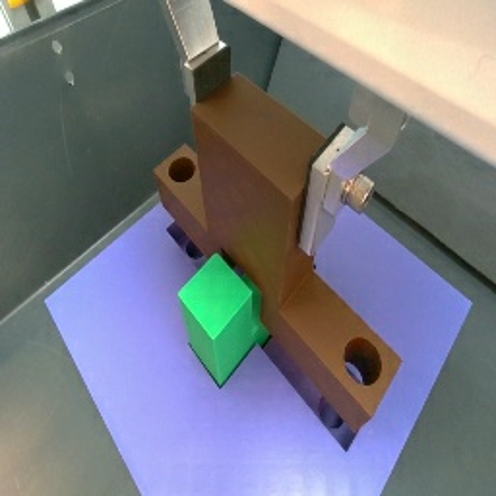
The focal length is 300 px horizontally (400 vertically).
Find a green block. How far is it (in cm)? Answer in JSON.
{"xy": [217, 307], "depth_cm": 16.4}
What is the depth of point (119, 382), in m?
0.198
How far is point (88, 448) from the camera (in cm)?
22.9
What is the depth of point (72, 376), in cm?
25.4
